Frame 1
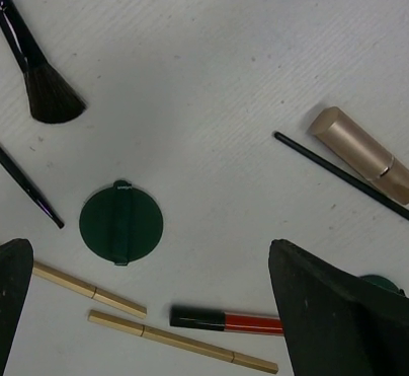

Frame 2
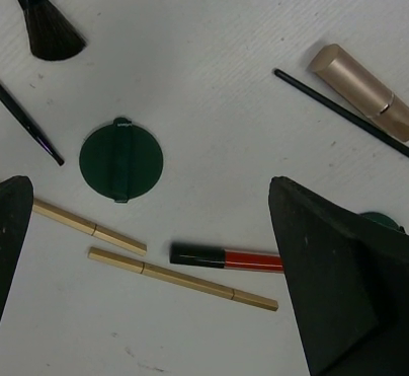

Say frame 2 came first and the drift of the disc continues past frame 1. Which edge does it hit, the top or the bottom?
the bottom
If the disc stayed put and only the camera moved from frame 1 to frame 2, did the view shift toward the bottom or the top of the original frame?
the bottom
